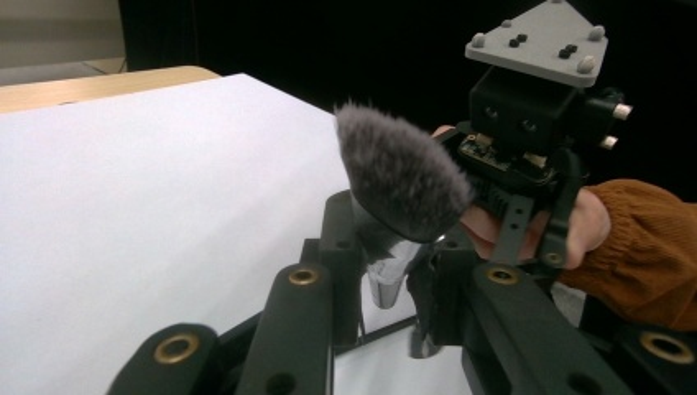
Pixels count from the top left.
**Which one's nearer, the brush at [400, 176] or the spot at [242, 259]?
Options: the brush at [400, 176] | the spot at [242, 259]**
the brush at [400, 176]

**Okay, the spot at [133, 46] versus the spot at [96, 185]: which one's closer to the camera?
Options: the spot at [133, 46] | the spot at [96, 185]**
the spot at [96, 185]

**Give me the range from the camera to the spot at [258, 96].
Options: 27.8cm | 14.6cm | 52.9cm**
52.9cm

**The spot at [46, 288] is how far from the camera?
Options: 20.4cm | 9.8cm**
20.4cm

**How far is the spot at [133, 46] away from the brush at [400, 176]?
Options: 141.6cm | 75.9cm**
141.6cm

